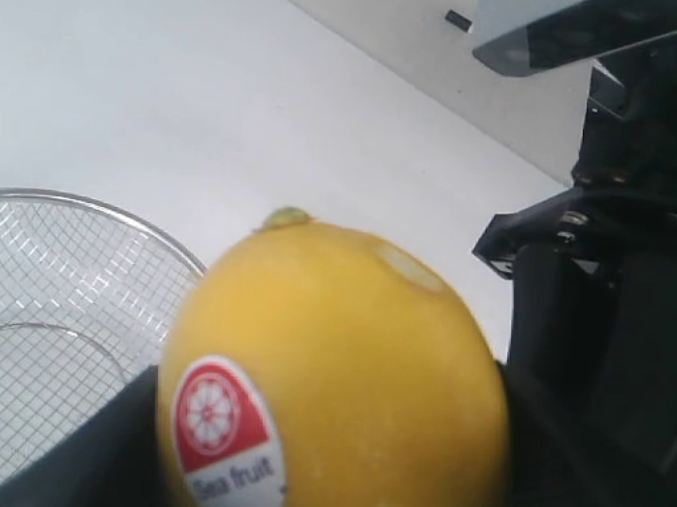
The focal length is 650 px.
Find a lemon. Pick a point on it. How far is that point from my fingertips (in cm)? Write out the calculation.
Where the fingertips would meet: pixel (335, 411), depth ≈ 12.0 cm
Lemon: pixel (332, 409), depth ≈ 8.1 cm
Ahead = object depth - fingertip depth = 8.1 - 12.0 = -3.9 cm
Right of the fingertips ≈ -0.1 cm
Down from the fingertips ≈ -1.0 cm
Straight-line distance = sqrt(ahead^2 + right^2 + down^2) = sqrt((-3.9)^2 + (-0.1)^2 + (-1.0)^2) = 4.0 cm
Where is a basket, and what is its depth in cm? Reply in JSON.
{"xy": [43, 293], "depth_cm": 35.7}
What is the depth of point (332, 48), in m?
0.682
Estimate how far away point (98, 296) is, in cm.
36.5
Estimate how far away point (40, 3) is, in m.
0.526
